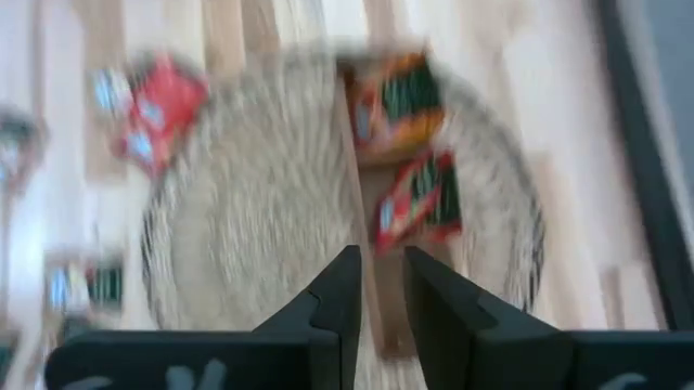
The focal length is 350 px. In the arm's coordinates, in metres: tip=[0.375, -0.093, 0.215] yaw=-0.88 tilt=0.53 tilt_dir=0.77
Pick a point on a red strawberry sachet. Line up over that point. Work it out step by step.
Red strawberry sachet: pixel (418, 209)
Spot straight below the gripper: (370, 258)
Offset right in the picture ≈ 0.036 m
Offset up in the picture ≈ 0.038 m
Picture right, in the arm's axes = (cos(yaw), sin(yaw)) = (cos(-0.88), sin(-0.88)) = (0.637, -0.771)
Picture up, in the arm's axes = (-sin(yaw), cos(yaw)) = (0.771, 0.637)
Move = offset right × picture right + offset up × picture up = 0.036 × (0.637, -0.771) + 0.038 × (0.771, 0.637) = (0.052, -0.004) m
Goal = tip + move = (0.375, -0.093) + (0.052, -0.004) = (0.427, -0.097) m
Distance to move = √(0.052² + (-0.004)²) = 0.052 m
Already lined up (within 0.02 m)? 0.052 ≥ 0.02, so no
